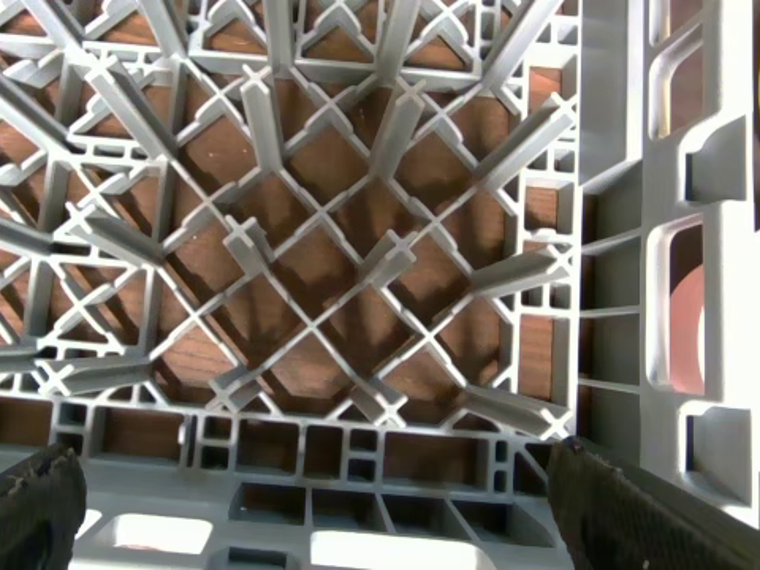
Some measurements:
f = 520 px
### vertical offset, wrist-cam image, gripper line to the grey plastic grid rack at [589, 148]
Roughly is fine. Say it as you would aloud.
Up by one inch.

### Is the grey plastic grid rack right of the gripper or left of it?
Right.

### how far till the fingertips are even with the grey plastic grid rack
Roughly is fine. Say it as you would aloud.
Seven inches.

